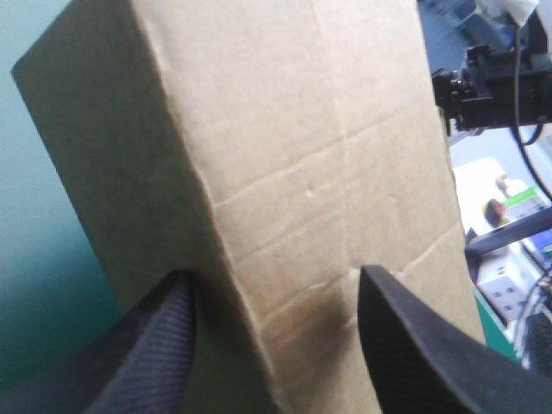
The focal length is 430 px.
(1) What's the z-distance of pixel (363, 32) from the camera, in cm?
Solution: 15.0 centimetres
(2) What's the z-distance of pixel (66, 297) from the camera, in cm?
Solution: 31.3 centimetres
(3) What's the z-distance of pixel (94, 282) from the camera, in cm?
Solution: 33.1 centimetres
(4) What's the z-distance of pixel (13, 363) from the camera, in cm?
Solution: 27.4 centimetres
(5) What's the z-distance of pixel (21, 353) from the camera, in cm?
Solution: 28.0 centimetres
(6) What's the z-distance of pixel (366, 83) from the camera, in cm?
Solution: 14.9 centimetres
